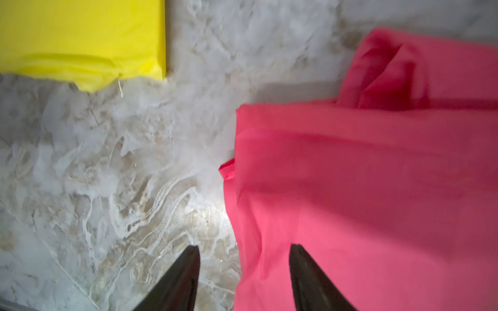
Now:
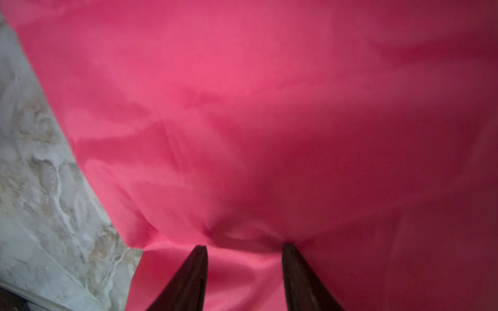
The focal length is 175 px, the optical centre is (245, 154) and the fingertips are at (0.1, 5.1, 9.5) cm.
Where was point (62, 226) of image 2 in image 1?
[83, 242]
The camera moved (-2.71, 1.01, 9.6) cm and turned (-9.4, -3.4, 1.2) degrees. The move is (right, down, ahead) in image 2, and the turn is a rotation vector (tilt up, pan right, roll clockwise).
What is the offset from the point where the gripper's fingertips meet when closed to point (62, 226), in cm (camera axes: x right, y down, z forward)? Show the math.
In image 1: (83, 242)
Lens distortion: small
With the camera's turn undone = (83, 242) rotated by (9.4, 3.4, -1.2) degrees = (112, 208)
Shift in x = 112 - 62 = 50 px
Pixels from centre = 112 - 245 = -133 px
Depth = (focal length * move right - pixels from centre * move ahead) / shift = (175 * (-2.71) - (-133) * 9.6) / 50 = (-474.25 - (-1276.8)) / 50 = 802.55 / 50 = 16.1 cm
Right of the camera ≈ -16.9 cm
Down from the camera ≈ 6.2 cm
Offset = (right, down, depth) - fingertips = (-16.9, 6.2, 16.1) - (0.1, 5.1, 9.5) = (-17.0, 1.1, 6.6) cm
Would closing now pinch that exact spot? no
